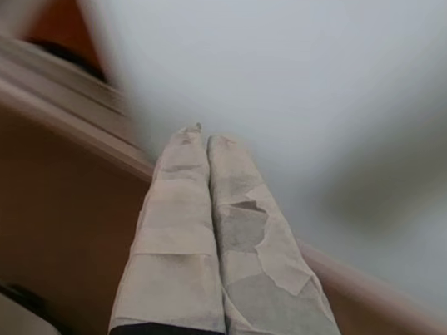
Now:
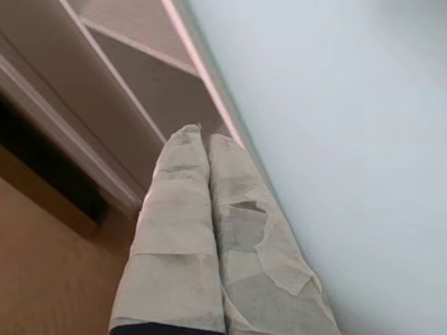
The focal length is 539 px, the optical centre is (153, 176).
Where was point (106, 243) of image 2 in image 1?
out of view
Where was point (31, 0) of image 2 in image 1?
out of view
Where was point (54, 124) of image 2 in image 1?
out of view
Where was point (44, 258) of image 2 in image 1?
out of view
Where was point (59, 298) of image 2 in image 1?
out of view
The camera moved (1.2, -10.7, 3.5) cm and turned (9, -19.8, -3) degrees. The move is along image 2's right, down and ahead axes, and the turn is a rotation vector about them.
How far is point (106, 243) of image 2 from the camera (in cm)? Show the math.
Match in image 1: out of view, so can't triangulate
Depth ≈ 113.3 cm
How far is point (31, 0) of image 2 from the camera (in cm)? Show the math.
Match in image 1: out of view, so can't triangulate
Depth ≈ 66.1 cm
